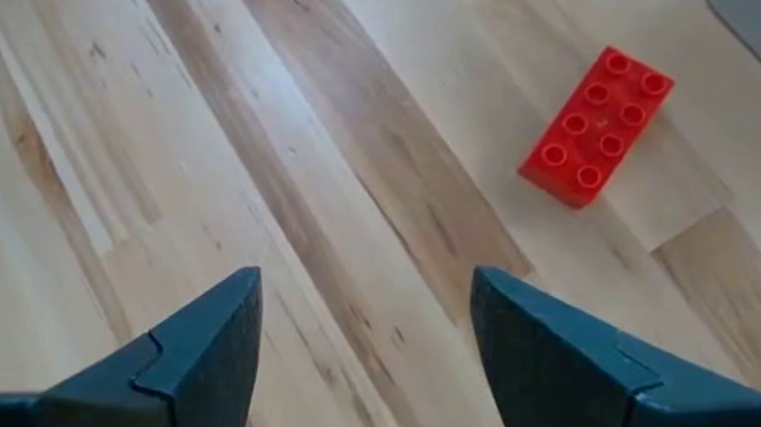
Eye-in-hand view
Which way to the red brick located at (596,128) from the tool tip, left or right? right
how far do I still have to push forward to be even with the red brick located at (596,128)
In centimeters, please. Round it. 12 centimeters
